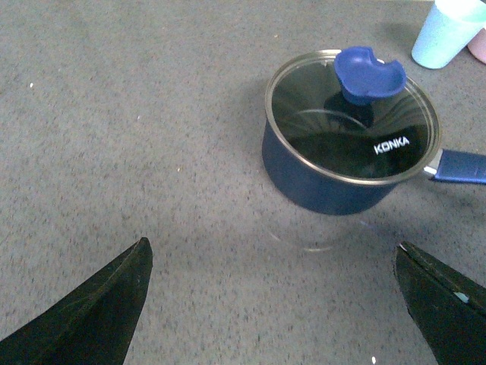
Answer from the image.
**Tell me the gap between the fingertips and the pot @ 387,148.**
9.4 inches away.

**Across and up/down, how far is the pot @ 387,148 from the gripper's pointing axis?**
Shift 5.2 inches to the right and 1.7 inches down.

